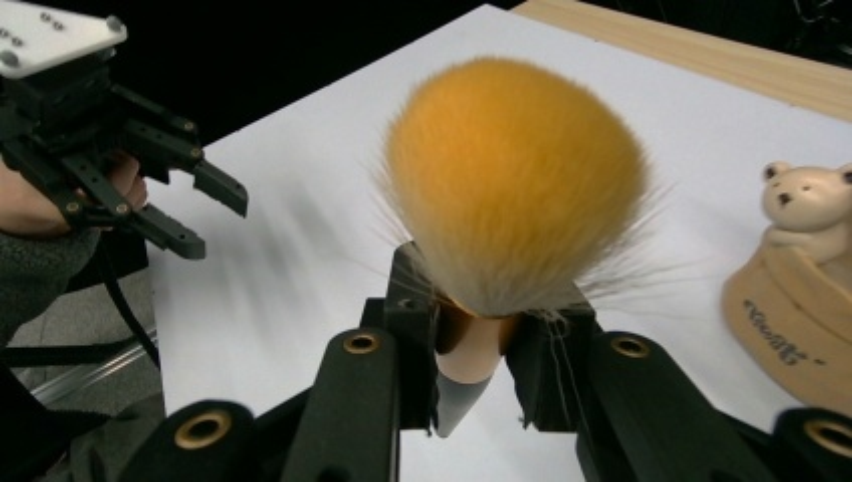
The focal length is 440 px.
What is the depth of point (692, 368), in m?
0.224
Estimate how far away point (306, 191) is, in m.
0.417
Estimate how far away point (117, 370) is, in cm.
120.2
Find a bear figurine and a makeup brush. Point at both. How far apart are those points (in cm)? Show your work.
Bear figurine: pixel (806, 201), depth ~ 16.1 cm
Makeup brush: pixel (515, 165), depth ~ 5.4 cm
Gap across the image ~ 13.1 cm
Depth gap = 16.1 - 5.4 = 10.7 cm
Distance = sqrt(gap across the image**2 + depth gap**2) = sqrt(13.1**2 + 10.7**2) = 16.9 cm
